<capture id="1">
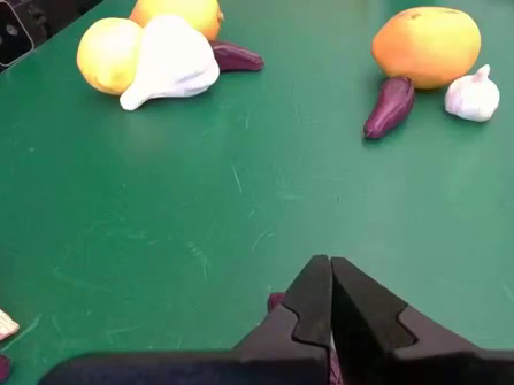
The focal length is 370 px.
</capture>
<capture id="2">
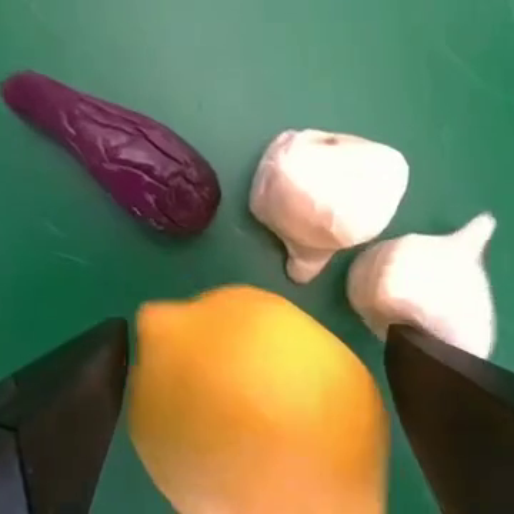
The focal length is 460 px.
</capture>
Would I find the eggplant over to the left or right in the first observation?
Right
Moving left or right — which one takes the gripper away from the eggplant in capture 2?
Right
